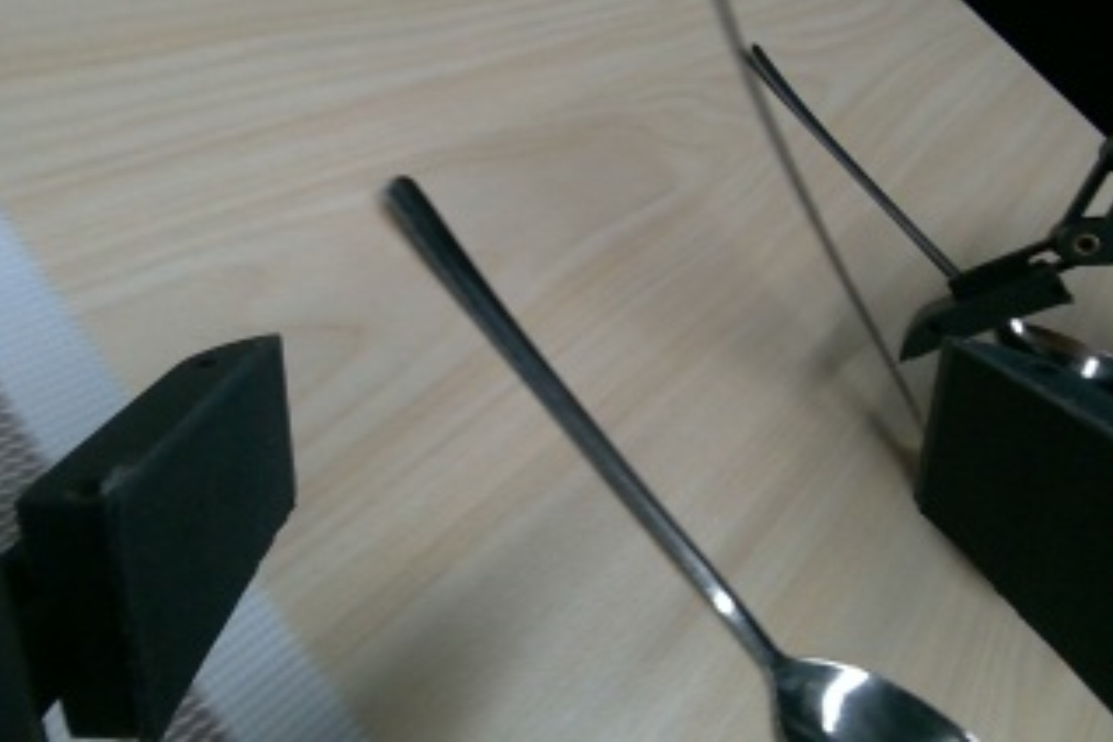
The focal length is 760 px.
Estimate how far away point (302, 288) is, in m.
0.156
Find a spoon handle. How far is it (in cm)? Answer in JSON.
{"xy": [411, 208], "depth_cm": 17.5}
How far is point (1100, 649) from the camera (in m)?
0.070
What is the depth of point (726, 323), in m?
0.207
